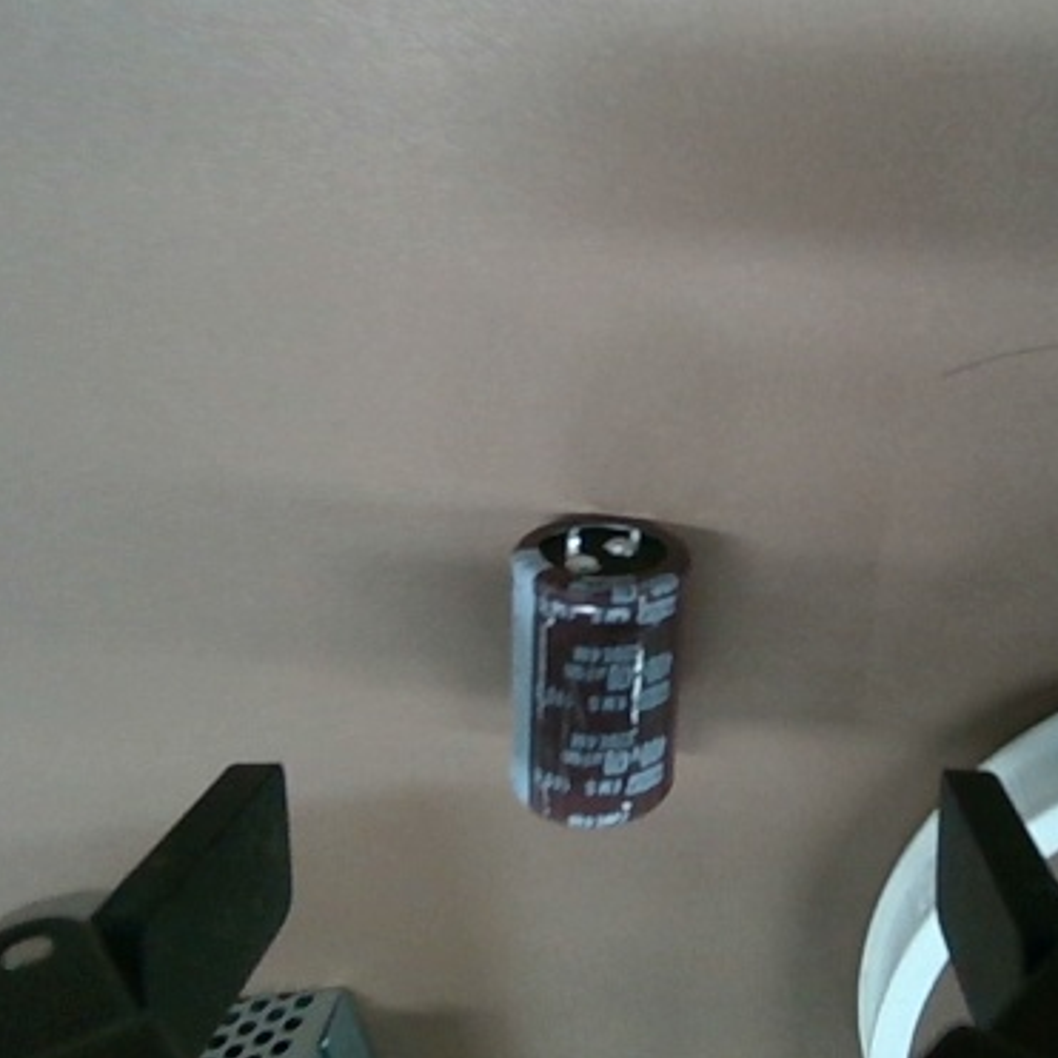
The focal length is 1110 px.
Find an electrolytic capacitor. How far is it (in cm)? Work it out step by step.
Location: (594, 671)
Edges: (598, 514), (598, 828)
Span in the image = 828 - 514 = 314 px
Physical span ≈ 5.4 cm
Depth = focal length * physical span / span in the image = 1110 * 5.4 / 314 = 19.1 cm
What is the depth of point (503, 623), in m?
0.21
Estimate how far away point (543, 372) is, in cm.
19.5
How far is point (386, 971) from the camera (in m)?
0.24
